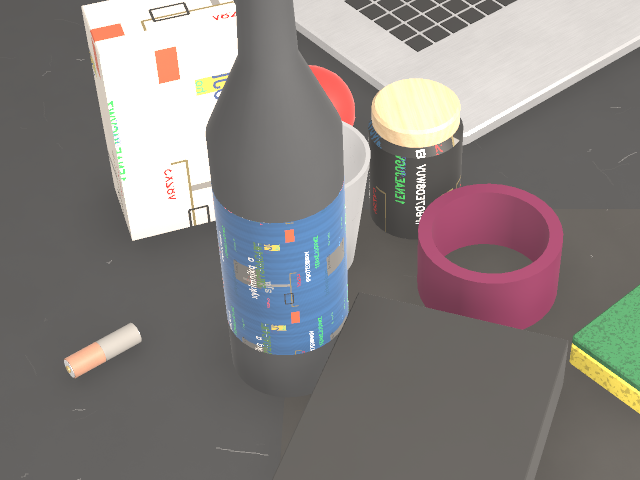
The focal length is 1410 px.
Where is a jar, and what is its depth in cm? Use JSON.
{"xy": [412, 152], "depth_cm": 92.2}
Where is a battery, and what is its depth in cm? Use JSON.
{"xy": [102, 350], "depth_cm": 90.2}
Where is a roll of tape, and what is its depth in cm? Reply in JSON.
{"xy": [493, 226], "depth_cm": 96.3}
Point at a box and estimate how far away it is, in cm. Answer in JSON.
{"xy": [160, 102], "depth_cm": 91.8}
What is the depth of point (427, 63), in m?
1.107
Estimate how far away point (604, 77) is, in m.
1.106
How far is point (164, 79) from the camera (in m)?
0.907
